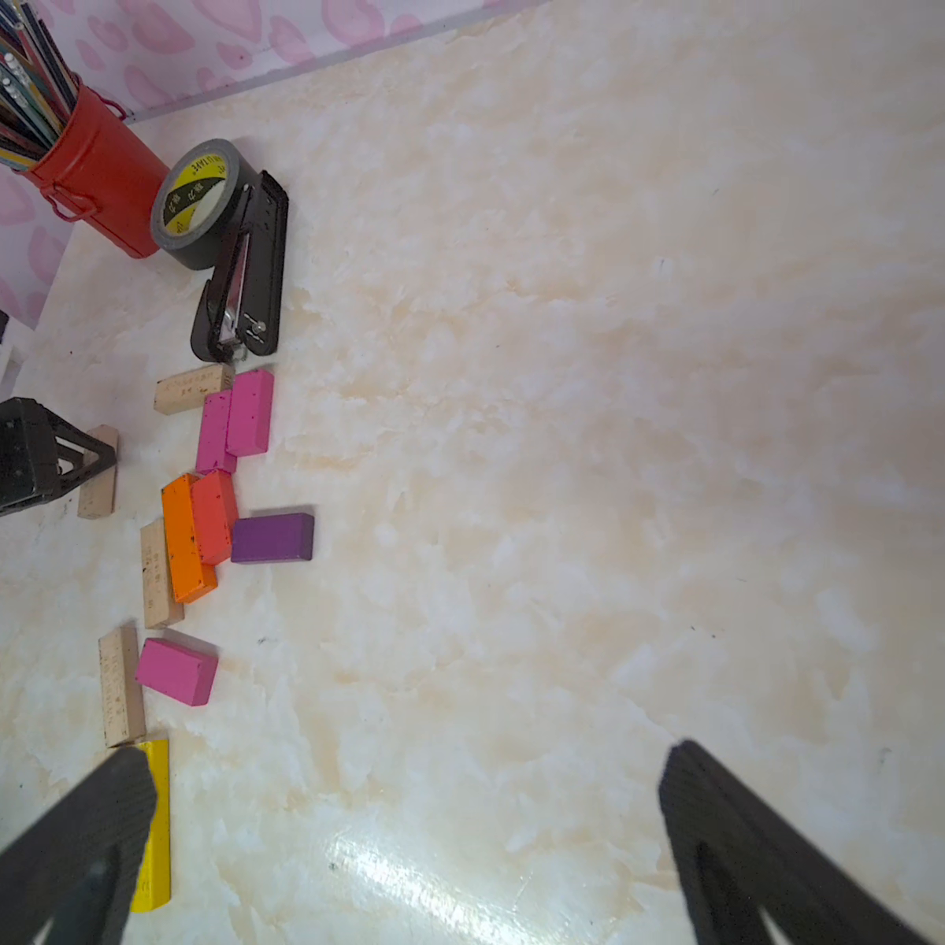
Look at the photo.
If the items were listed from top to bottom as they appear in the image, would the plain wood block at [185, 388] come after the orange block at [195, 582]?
No
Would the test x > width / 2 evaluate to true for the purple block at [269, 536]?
No
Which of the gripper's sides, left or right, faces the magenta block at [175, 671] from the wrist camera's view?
Left
